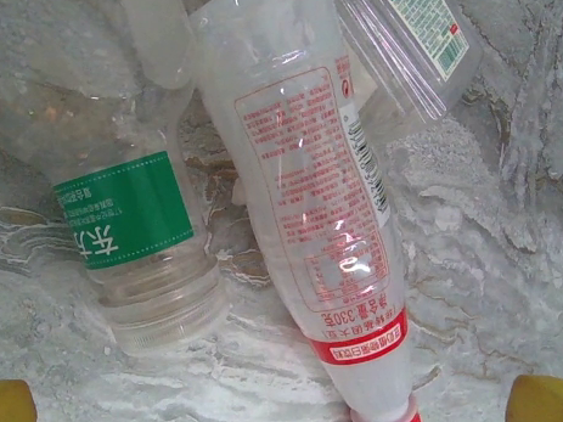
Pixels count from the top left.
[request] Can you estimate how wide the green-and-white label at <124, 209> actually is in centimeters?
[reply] Probably around 3.3 cm.
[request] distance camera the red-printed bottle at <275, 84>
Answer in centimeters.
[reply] Looks like 15.3 cm.
